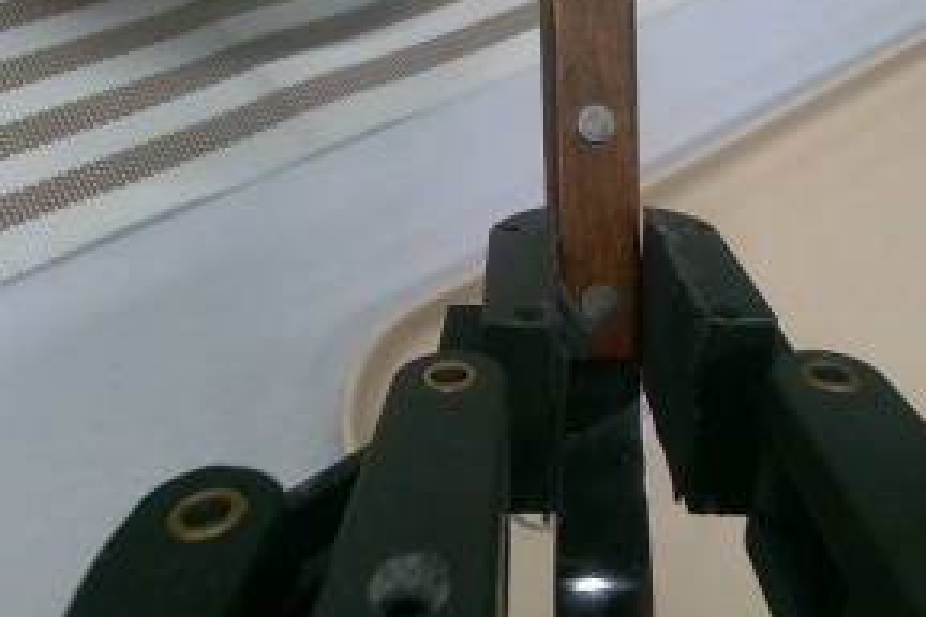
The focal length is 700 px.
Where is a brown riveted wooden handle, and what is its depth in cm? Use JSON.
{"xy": [577, 59], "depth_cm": 10.4}
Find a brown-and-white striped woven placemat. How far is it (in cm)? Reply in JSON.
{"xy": [78, 91], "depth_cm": 20.6}
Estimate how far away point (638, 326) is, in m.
0.104
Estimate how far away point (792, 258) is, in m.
0.223
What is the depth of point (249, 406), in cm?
17.8
